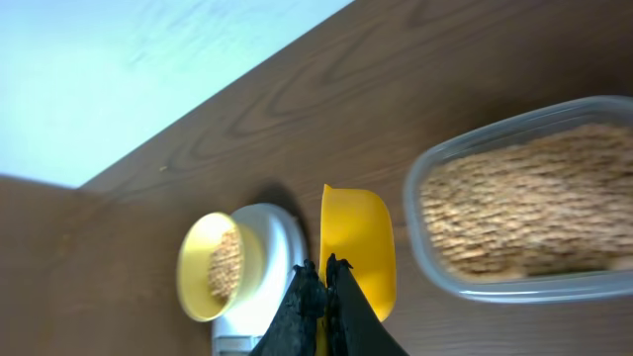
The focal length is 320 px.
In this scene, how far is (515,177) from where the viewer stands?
0.235m

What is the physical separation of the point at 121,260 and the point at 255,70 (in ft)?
1.589

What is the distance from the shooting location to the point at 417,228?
0.818ft

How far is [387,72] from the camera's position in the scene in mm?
391

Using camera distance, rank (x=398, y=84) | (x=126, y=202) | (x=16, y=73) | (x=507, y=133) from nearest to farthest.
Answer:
(x=507, y=133) < (x=398, y=84) < (x=16, y=73) < (x=126, y=202)

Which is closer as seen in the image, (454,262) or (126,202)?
(454,262)

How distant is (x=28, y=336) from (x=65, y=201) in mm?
353

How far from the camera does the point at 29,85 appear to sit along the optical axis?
55.6 centimetres

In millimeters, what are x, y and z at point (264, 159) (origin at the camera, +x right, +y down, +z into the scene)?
(-73, -25, 482)

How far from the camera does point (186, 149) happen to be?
62.6 cm

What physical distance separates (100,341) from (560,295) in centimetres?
77.0

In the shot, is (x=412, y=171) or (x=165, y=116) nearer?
(x=412, y=171)

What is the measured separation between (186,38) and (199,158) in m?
0.207

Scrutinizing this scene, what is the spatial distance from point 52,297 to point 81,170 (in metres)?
0.341

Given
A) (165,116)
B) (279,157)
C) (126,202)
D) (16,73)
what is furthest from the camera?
(126,202)

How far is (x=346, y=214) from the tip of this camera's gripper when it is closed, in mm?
37

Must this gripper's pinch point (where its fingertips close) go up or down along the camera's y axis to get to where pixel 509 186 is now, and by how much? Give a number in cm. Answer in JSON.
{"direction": "up", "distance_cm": 2.7}

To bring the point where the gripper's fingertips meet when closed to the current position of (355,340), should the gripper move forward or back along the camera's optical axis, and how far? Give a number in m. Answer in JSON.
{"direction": "back", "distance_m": 0.037}

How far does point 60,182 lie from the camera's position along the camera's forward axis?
0.913 m

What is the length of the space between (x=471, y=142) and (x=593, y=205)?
8.5cm

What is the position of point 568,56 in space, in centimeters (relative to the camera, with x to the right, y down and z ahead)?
(22.4, -10.5, 28.0)

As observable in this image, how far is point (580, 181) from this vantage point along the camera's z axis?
213mm

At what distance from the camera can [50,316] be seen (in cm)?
81.4

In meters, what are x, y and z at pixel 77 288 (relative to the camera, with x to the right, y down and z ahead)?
(-0.568, 0.270, 0.765)

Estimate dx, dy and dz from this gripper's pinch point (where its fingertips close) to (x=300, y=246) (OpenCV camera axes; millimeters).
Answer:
(-15, 48, 281)

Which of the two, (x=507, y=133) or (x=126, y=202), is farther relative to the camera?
(x=126, y=202)

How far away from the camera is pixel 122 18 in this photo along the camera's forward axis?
451 millimetres
